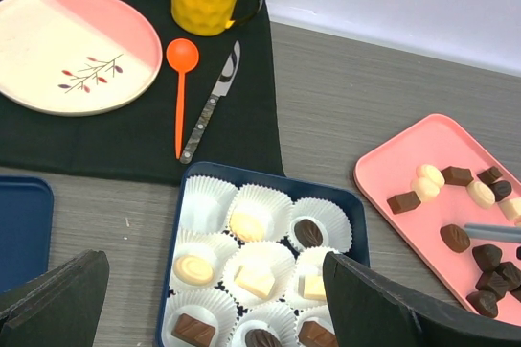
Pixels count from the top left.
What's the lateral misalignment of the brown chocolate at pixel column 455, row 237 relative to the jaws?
Right: 27.6 cm.
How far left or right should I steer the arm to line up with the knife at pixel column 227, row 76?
Right: 1.2 cm.
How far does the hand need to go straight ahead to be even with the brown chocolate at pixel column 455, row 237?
Roughly 17.4 cm.
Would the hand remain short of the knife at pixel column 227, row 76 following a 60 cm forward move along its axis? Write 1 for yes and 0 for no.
0
